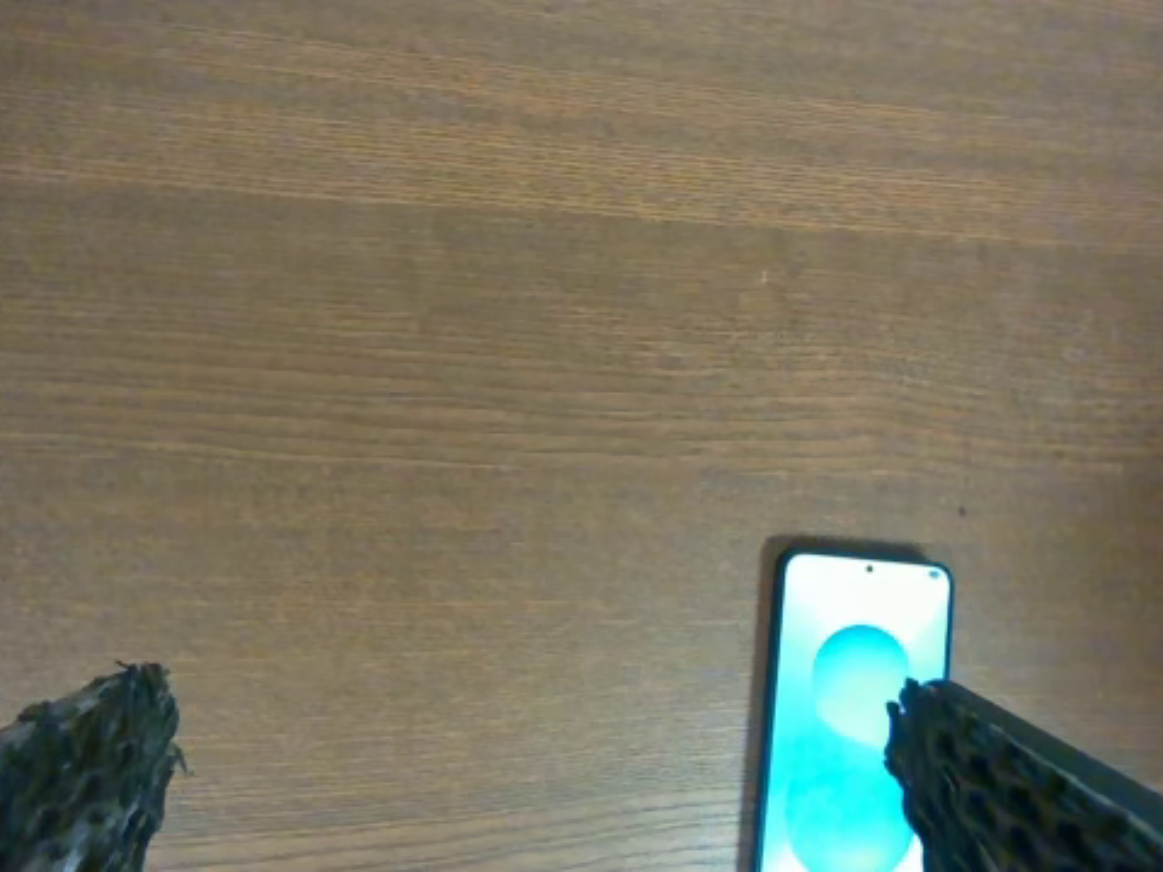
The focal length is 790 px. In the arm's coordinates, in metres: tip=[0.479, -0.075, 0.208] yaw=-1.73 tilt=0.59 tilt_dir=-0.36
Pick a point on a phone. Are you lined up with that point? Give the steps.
Phone: at (866, 606)
Spot straight below the gripper: (468, 587)
Offset right in the picture ≈ 0.162 m
Offset up in the picture ≈ -0.006 m
Picture right, in the arm's axes = (cos(yaw), sin(yaw)) = (cos(-1.73), sin(-1.73)) = (-0.159, -0.987)
Picture up, in the arm's axes = (-sin(yaw), cos(yaw)) = (0.987, -0.159)
Move = offset right × picture right + offset up × picture up = 0.162 × (-0.159, -0.987) + (-0.006) × (0.987, -0.159) = (-0.032, -0.159) m
New position = tip + move = (0.479, -0.075) + (-0.032, -0.159) = (0.447, -0.234) m
Length of the move = √((-0.032)² + (-0.159)²) = 0.162 m
Lined up (within 0.02 m)? 0.162 ≥ 0.02, so no
